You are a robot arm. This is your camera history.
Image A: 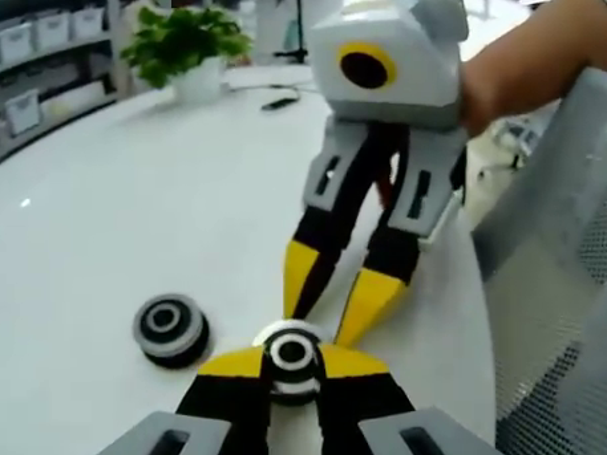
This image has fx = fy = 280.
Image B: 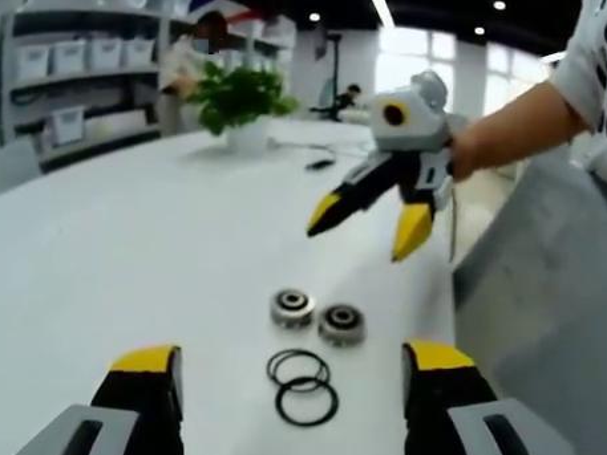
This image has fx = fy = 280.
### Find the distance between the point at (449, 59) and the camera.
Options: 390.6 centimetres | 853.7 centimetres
390.6 centimetres

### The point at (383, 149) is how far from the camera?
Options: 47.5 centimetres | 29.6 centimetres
29.6 centimetres

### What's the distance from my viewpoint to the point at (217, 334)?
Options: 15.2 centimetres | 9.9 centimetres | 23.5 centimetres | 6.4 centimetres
23.5 centimetres

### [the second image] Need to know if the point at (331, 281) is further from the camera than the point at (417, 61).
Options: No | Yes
No

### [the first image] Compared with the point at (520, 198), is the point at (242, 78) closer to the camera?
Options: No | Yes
No

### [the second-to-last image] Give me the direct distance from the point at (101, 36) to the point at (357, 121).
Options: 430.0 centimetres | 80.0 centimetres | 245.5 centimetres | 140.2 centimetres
245.5 centimetres

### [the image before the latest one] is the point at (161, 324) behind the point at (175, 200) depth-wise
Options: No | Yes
No

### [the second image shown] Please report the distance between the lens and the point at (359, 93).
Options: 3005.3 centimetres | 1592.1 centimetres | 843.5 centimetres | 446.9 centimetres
446.9 centimetres

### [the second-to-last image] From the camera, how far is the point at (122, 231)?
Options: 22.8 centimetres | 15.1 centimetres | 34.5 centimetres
22.8 centimetres

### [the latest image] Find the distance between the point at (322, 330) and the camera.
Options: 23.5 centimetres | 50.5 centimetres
23.5 centimetres

